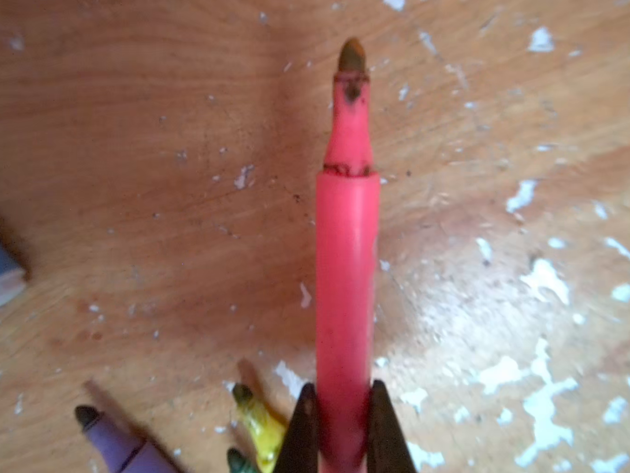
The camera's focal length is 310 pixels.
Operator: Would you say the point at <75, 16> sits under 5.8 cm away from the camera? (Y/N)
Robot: N
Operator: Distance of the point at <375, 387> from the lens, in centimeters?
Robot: Roughly 8.8 cm from the viewpoint.
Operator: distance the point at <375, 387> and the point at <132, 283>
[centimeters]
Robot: Roughly 9.2 cm in a straight line.
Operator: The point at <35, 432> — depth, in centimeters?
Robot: About 13.8 cm.
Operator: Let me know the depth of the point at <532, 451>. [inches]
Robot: I'd estimate 4.7 in.
